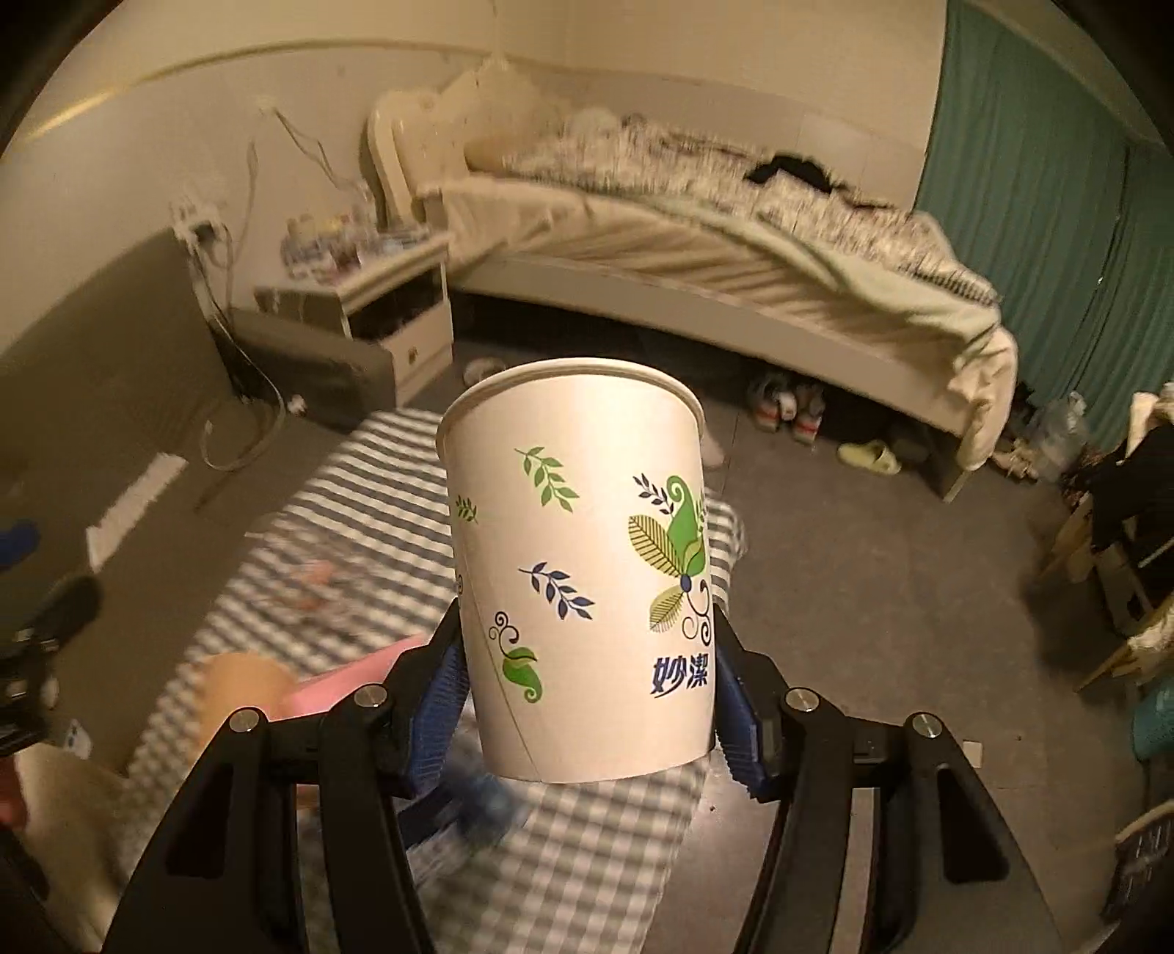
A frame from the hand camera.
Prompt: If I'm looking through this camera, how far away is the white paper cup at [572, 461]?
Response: 0.08 metres

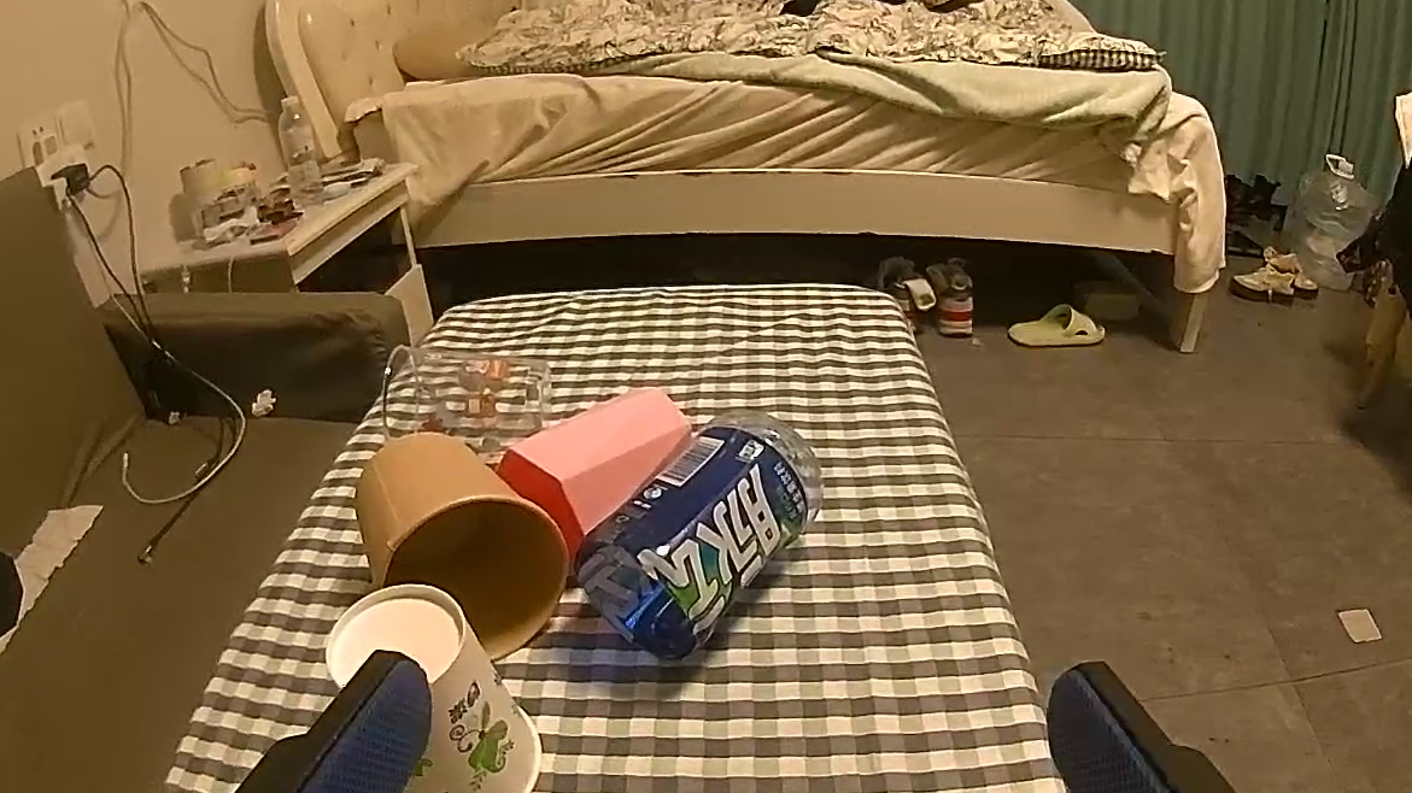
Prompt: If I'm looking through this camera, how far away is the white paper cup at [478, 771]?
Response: 0.24 metres

